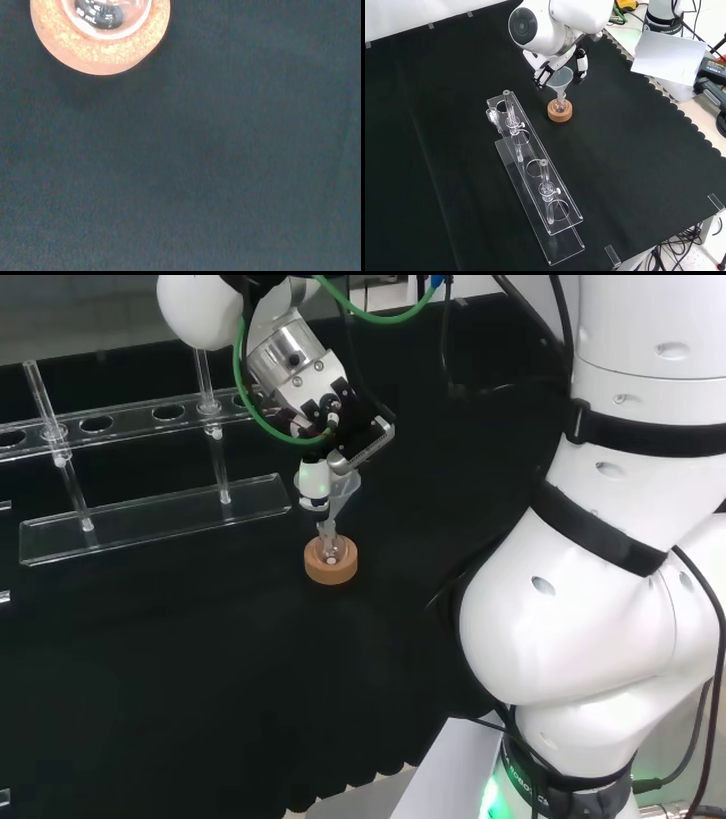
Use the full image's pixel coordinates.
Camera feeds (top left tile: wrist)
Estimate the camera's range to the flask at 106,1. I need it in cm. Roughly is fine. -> I'd estimate 22 cm.
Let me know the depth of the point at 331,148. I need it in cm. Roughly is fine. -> 32 cm or so.
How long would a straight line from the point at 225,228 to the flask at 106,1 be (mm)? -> Around 165 mm, point to point.
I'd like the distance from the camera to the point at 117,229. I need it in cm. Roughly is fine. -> The point at 117,229 sits about 26 cm away.
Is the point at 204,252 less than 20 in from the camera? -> Yes
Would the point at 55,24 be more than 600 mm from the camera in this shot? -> No
